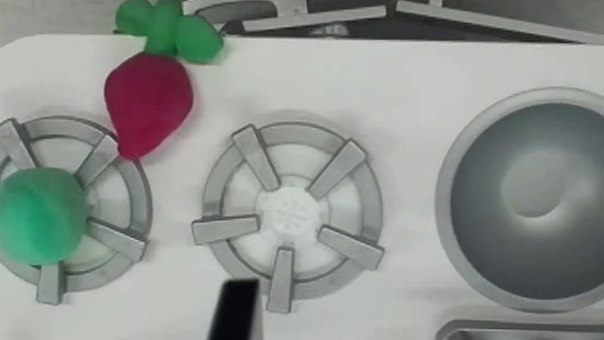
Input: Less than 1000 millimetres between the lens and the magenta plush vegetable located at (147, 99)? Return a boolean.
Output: True
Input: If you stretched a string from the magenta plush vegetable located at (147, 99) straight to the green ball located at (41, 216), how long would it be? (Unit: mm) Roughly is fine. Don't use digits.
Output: One hundred five millimetres.
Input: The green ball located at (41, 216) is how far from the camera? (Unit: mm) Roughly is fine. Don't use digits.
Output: Five hundred thirty-nine millimetres.
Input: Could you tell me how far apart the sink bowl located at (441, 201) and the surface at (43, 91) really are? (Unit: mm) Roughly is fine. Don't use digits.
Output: Two hundred ninety-six millimetres.
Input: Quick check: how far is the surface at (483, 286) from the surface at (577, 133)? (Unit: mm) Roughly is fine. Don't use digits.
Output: One hundred twenty-eight millimetres.
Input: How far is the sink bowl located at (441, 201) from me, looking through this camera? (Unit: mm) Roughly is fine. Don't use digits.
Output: Five hundred seventy-seven millimetres.
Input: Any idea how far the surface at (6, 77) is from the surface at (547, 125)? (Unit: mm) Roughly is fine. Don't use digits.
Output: Three hundred eighty-seven millimetres.
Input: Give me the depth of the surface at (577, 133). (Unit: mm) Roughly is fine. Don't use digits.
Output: Five hundred sixty-six millimetres.
